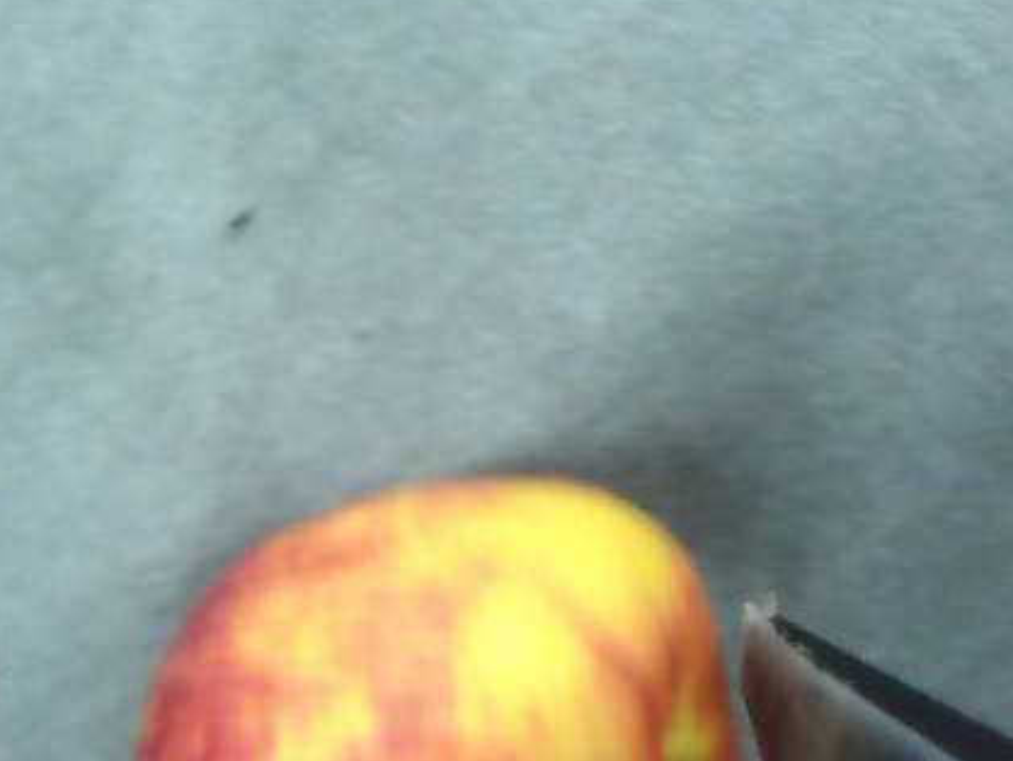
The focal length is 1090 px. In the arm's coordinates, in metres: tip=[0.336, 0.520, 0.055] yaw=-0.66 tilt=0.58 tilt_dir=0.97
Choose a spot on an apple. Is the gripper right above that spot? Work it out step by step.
Apple: pixel (461, 750)
Going straight down, the gripper lands at: (379, 639)
Offset right in the image ~ 0.008 m
Offset up in the image ~ -0.010 m
Image right, in the arm's axes = (cos(yaw), sin(yaw)) = (cos(-0.66), sin(-0.66)) = (0.790, -0.613)
Image up, in the arm's axes = (-sin(yaw), cos(yaw)) = (0.613, 0.790)
Move = offset right * image right + offset up * image up = 0.008 * (0.790, -0.613) + (-0.010) * (0.613, 0.790) = (0.000, -0.013) m
New position = tip + move = (0.336, 0.520) + (0.000, -0.013) = (0.336, 0.507) m
Length of the move = sqrt(0.000**2 + (-0.013)**2) = 0.013 m
Lined up (within 0.02 m)? 0.013 < 0.02, so yes
